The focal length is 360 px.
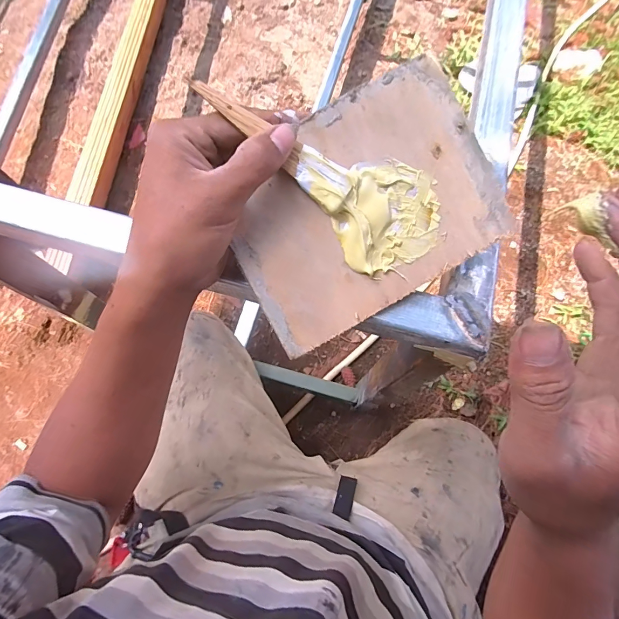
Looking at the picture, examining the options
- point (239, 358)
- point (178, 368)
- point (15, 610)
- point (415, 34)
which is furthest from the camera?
point (415, 34)

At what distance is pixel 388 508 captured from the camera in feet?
1.654

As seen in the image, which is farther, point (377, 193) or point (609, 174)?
point (609, 174)

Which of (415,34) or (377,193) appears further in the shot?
(415,34)

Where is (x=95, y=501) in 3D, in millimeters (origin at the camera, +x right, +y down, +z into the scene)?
(-180, 161, 305)

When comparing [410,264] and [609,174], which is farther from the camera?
[609,174]

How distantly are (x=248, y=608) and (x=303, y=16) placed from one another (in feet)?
5.087

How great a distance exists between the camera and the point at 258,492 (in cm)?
46.5

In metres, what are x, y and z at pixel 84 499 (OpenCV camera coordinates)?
(-0.188, 0.158, 0.305)

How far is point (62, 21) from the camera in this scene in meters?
1.106

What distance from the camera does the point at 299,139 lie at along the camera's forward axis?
0.229 metres

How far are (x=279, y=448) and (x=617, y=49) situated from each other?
1645 mm

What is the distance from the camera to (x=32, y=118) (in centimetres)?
102.2

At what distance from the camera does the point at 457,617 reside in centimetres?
44.3

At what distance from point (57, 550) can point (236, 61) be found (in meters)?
1.317

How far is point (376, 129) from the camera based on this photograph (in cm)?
23.6

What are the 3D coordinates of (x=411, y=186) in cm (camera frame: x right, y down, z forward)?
(6.8, -8.2, 24.4)

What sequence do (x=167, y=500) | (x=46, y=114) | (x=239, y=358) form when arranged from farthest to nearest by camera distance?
(x=46, y=114)
(x=239, y=358)
(x=167, y=500)

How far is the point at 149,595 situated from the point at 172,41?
1442 millimetres

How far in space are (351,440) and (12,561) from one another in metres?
0.656

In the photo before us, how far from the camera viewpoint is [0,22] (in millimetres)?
1104

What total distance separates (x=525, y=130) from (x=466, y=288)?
3.617 feet

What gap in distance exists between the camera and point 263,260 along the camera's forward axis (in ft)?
0.797
